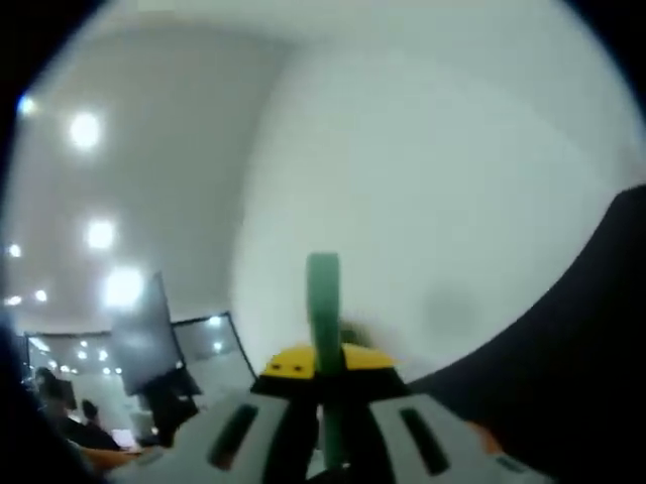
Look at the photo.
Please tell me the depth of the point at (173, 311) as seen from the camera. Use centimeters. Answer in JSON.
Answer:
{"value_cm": 196.2}
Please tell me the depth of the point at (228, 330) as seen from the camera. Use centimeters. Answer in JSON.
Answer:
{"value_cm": 239.3}
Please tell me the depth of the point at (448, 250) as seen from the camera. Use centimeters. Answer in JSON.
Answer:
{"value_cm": 46.2}
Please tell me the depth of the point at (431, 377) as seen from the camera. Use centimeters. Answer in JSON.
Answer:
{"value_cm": 46.5}
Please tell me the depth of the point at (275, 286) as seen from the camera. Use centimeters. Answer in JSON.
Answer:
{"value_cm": 124.0}
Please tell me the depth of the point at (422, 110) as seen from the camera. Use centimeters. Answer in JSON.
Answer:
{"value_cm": 44.5}
